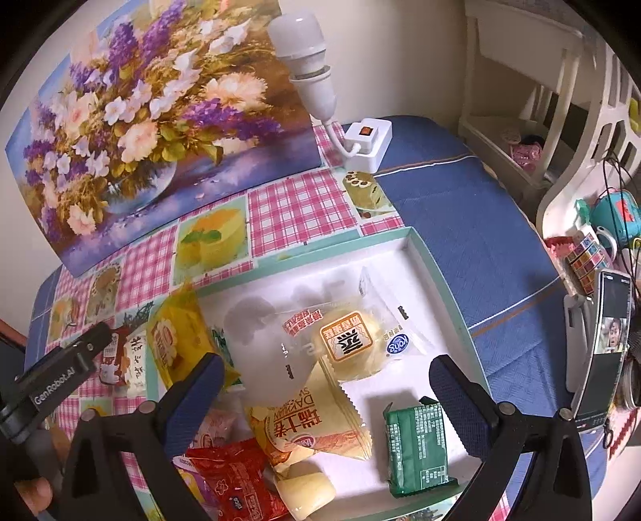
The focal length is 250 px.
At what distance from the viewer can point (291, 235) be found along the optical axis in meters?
0.274

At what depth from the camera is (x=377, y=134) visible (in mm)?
291

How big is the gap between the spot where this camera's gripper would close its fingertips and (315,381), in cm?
2.5

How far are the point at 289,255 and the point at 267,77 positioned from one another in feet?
0.766

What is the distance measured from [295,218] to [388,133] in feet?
0.673

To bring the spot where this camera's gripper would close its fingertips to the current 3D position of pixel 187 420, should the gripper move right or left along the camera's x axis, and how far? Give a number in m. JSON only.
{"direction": "left", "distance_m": 0.050}

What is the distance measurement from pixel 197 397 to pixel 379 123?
1.331 ft

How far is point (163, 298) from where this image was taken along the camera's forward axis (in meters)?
0.266

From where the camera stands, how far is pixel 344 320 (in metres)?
0.167

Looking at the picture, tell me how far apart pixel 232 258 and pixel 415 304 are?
20.6 centimetres

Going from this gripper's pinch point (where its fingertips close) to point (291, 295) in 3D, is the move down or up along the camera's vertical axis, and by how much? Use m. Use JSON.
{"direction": "up", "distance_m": 0.023}

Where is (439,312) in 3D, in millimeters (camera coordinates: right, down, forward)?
(101, 27, 200)

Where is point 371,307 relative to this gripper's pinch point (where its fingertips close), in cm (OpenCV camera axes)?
(3.2, -1.9, 4.2)

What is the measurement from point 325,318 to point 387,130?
305 millimetres

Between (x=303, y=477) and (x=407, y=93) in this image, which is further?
(x=407, y=93)

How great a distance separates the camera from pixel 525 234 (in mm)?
228

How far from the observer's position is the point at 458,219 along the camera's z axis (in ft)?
0.824

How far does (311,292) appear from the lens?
0.771 feet

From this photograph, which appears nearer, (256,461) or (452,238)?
(256,461)

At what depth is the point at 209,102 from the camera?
0.229 m

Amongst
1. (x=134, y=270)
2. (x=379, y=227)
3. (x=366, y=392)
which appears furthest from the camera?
(x=134, y=270)

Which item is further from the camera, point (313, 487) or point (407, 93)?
point (407, 93)

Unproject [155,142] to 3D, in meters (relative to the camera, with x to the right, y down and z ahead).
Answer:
(-0.238, -0.196, 0.242)

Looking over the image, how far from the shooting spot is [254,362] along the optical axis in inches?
8.27

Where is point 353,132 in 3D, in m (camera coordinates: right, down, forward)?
(0.037, -0.196, 0.278)

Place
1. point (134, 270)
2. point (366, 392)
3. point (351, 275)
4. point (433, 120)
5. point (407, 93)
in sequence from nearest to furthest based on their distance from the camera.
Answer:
1. point (366, 392)
2. point (351, 275)
3. point (134, 270)
4. point (407, 93)
5. point (433, 120)

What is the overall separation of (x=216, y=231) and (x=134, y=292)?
0.160 metres
